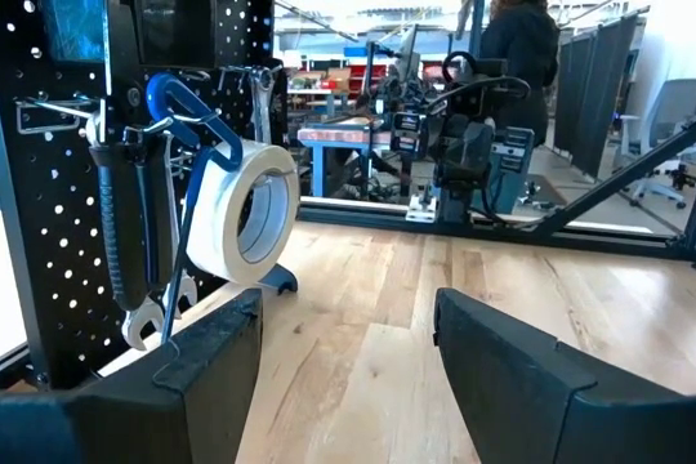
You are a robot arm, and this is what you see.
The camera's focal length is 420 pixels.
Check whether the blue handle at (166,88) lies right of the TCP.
no
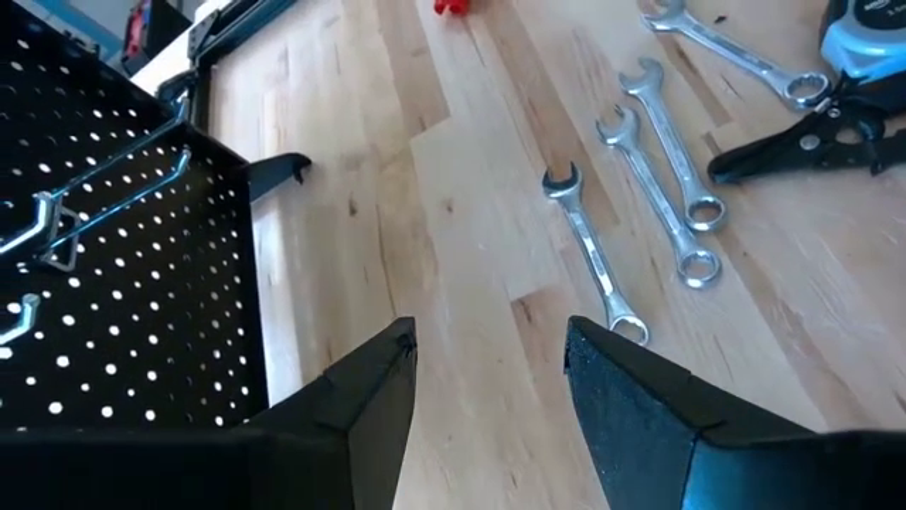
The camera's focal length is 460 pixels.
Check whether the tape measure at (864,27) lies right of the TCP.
yes
